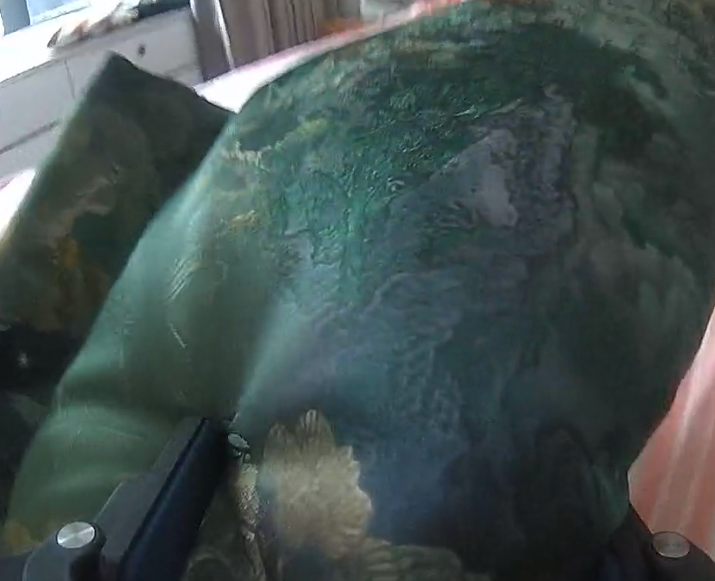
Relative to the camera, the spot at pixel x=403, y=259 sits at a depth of 8.9 cm.
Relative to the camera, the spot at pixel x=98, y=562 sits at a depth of 6.7 cm.
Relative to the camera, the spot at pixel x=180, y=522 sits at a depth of 8.5 cm.
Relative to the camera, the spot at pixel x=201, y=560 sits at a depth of 8.9 cm.
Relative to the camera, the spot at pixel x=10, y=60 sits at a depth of 148.7 cm.
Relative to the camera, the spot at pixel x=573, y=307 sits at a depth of 8.3 cm.
